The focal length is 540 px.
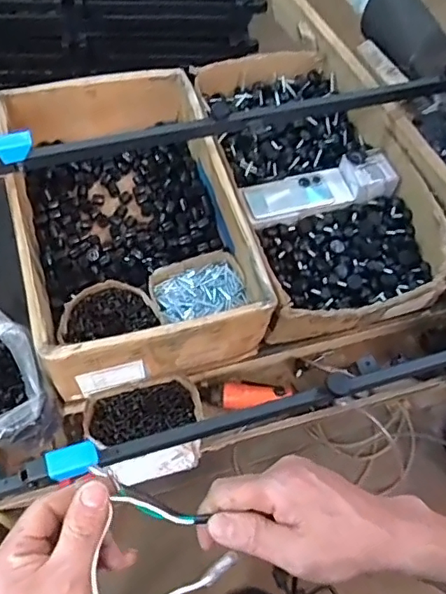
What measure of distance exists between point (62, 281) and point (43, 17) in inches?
42.93

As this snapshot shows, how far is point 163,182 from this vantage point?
105.5 cm

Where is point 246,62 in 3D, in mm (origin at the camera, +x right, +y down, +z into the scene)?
(48, -493, 1153)

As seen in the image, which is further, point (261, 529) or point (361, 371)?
point (361, 371)

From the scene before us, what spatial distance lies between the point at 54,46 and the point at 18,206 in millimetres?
1052

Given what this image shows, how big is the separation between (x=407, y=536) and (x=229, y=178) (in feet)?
2.16

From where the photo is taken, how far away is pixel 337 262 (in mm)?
989

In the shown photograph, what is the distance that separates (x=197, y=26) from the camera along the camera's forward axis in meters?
1.67

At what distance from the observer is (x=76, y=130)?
3.434ft

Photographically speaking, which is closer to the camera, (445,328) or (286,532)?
(286,532)

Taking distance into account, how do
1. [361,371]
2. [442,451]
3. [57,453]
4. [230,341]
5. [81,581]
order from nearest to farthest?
[81,581] → [57,453] → [361,371] → [230,341] → [442,451]

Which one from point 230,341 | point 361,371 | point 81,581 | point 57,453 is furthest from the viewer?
point 230,341

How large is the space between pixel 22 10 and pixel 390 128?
1224 mm

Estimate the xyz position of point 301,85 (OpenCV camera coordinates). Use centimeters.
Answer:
(16.8, -45.5, 118.3)

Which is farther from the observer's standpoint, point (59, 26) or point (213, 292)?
point (59, 26)

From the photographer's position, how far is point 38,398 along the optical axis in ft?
2.42

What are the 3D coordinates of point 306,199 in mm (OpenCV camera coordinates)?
(160, -189, 1054)

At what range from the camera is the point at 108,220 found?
40.70 inches

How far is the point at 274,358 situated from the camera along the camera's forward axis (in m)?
0.95

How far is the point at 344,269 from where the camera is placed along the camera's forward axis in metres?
0.96

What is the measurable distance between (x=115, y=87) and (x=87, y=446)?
0.70 m

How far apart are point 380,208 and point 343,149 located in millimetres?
146

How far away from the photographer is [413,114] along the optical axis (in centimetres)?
105.2
